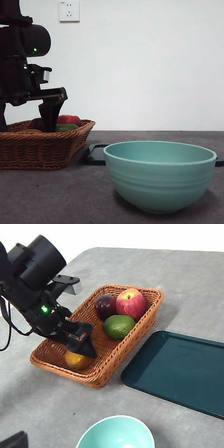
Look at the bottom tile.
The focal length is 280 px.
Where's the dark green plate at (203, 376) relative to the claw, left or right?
right
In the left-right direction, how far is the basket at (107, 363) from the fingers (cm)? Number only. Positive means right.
-4.2
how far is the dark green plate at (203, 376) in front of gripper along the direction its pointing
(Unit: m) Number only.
0.373
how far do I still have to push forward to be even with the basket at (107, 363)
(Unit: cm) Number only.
38.4
